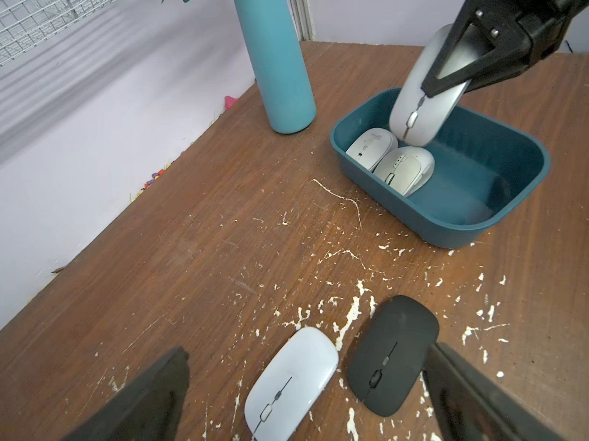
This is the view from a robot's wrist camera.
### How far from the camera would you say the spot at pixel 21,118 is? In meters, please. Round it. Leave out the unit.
0.39

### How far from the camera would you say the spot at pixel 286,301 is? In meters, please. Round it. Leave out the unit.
0.32

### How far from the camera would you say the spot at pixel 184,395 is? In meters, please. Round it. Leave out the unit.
0.11

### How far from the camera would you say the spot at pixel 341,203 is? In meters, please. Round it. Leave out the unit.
0.38

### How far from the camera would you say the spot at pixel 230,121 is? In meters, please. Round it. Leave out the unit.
0.58

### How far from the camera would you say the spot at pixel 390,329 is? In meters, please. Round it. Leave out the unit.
0.25

